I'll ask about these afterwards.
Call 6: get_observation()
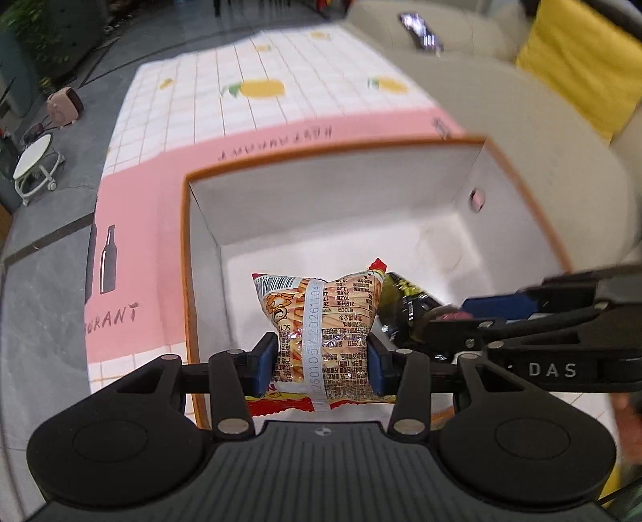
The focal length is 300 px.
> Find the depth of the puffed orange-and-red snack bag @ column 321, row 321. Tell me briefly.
14.2 centimeters from the camera.
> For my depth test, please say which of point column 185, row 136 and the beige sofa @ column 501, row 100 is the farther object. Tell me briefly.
Looks like the beige sofa @ column 501, row 100.
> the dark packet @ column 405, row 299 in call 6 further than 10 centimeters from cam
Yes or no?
yes
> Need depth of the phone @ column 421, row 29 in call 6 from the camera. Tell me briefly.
About 61.1 centimeters.
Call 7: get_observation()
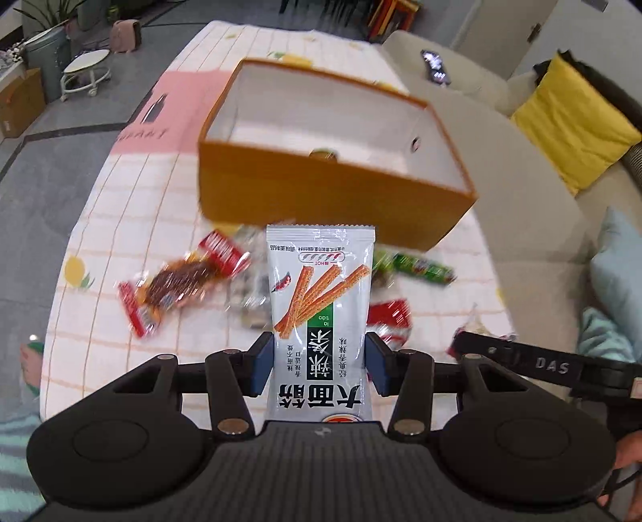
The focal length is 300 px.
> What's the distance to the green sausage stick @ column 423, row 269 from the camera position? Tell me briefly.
Looks like 34.6 centimeters.
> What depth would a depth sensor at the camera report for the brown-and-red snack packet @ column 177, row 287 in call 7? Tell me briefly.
25.8 centimeters from the camera.
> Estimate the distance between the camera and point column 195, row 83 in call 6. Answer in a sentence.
I'd estimate 48.6 centimeters.
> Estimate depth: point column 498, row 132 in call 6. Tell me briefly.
Around 45.1 centimeters.
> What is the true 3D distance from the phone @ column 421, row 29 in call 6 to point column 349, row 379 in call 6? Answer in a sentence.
The distance is about 90.7 centimeters.
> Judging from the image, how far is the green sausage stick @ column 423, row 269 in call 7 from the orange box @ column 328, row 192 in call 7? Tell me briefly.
Straight line: 14.9 centimeters.
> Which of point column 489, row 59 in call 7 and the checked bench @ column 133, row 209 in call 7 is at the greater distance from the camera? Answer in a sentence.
Point column 489, row 59 in call 7 lies farther out.
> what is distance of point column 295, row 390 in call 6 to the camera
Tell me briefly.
Looks like 13.5 centimeters.
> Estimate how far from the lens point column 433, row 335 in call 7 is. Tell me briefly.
32.8 centimeters or so.
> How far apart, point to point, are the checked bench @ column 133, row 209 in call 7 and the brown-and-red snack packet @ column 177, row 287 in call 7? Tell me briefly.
Best guess: 13.2 centimeters.
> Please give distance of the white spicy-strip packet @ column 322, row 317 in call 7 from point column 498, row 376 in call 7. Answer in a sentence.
I'd say 9.0 centimeters.
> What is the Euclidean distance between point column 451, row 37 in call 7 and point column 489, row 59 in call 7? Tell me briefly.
Around 45.1 centimeters.
